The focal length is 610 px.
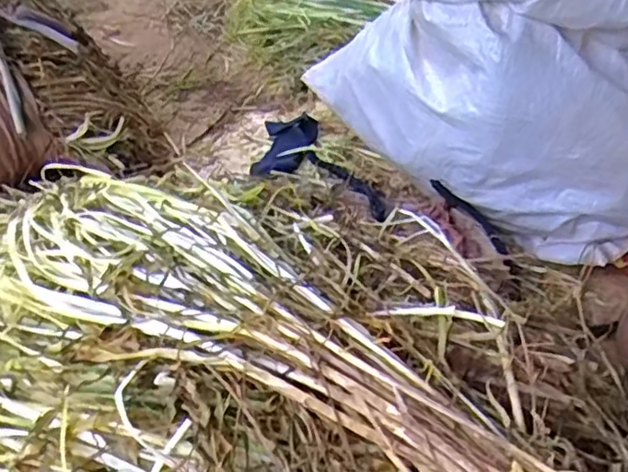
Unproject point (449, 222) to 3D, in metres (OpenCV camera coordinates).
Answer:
(0.185, -0.018, 0.835)

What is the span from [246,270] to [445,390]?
0.576 feet

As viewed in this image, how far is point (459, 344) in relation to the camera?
1.690ft

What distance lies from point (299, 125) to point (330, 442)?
69.8 cm

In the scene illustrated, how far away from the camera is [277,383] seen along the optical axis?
1.410 feet

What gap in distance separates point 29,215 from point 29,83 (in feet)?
1.10

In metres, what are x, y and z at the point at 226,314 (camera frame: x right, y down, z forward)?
(-0.068, 0.061, 0.472)

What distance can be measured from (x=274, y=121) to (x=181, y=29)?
464 mm

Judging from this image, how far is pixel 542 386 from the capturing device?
50.6 cm

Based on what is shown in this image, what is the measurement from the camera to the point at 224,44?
135.9 cm

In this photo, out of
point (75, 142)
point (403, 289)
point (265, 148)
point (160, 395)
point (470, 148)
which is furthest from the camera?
point (265, 148)

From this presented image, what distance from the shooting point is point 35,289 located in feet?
1.74

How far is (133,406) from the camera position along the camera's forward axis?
41.9 centimetres

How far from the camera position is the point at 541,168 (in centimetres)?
72.6

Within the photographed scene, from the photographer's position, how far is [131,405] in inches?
16.50

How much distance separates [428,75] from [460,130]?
8.4 cm

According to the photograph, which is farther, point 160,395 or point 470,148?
point 470,148

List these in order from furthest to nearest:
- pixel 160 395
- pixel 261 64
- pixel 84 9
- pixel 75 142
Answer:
pixel 84 9
pixel 261 64
pixel 75 142
pixel 160 395

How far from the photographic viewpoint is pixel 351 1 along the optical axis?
3.997ft

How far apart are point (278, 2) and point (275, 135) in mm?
390

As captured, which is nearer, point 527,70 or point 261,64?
point 527,70

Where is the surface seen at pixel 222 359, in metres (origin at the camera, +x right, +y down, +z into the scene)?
(-0.065, 0.088, 0.437)

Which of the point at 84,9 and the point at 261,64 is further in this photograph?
the point at 84,9
